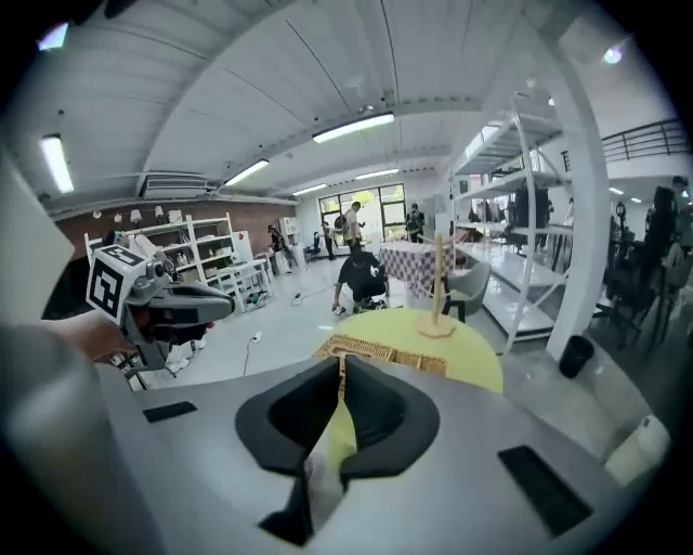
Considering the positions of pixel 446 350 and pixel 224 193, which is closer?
pixel 446 350

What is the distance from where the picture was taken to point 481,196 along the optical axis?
1877 mm

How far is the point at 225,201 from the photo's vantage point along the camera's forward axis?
3.846m

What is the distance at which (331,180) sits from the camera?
4.710 m

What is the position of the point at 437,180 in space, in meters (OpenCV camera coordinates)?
(3.188, -3.183, 4.631)

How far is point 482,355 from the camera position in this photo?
39.2cm

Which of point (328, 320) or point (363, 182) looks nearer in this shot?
point (328, 320)

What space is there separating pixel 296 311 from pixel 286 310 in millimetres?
199

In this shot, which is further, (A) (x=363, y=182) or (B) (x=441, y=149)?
(A) (x=363, y=182)

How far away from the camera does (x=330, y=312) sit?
2.354 m

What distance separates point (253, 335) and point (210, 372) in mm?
731

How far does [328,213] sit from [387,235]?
2.176 meters

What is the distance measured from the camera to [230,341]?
182.1cm

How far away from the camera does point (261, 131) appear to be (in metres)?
1.976

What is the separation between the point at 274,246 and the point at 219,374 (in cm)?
430.0

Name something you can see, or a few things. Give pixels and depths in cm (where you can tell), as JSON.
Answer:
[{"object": "person", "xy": [363, 283], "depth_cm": 215.9}, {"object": "wooden stand", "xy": [439, 294], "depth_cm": 54.5}, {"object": "box", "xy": [379, 352]}]

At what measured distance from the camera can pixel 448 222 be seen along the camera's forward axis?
4.790 m

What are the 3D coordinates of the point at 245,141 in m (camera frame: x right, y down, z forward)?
(-1.672, -2.279, 2.087)
